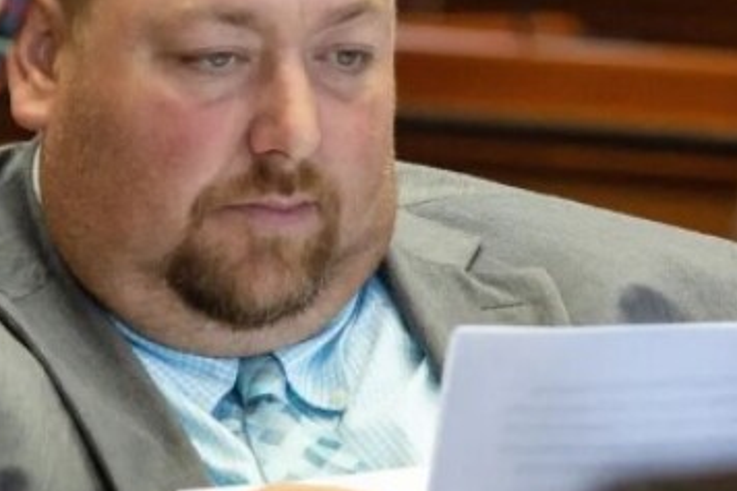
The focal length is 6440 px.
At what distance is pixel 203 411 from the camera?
175 inches

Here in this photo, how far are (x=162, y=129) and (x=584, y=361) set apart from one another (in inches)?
39.1

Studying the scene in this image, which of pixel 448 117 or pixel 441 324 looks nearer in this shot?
pixel 441 324

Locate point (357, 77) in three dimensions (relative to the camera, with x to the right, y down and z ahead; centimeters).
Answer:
(-1, -11, 437)

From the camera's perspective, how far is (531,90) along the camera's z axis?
709cm

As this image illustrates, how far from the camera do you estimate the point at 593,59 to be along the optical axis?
712 cm

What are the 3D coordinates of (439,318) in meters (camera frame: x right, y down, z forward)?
(0.05, 0.05, 4.55)

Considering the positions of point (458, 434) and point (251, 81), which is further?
point (251, 81)

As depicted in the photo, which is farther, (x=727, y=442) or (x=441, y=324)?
(x=441, y=324)

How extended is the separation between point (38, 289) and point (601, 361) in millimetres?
1135

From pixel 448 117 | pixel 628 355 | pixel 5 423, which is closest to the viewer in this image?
pixel 628 355

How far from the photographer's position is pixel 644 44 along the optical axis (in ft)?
30.7

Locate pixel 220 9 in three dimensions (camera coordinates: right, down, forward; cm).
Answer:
(-10, -16, 429)

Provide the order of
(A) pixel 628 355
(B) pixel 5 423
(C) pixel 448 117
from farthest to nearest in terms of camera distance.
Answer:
(C) pixel 448 117, (B) pixel 5 423, (A) pixel 628 355

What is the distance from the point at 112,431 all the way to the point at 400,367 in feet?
1.18

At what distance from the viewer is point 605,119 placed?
279 inches

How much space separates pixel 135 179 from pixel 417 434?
0.28 metres

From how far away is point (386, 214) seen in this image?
14.6 ft

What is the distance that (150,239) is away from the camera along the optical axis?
14.4ft

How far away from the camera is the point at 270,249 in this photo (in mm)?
4336

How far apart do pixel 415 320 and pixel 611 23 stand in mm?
4880

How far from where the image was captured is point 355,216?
172 inches

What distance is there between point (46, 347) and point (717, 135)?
9.12 feet
